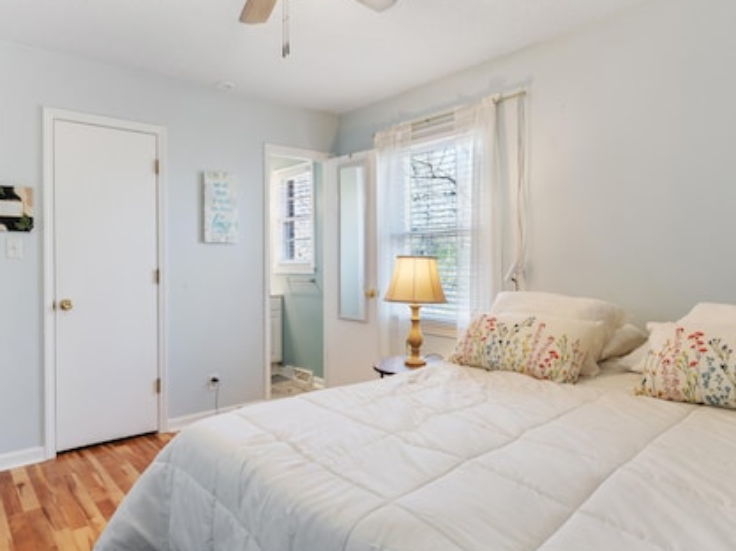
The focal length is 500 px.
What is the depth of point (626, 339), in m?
2.268
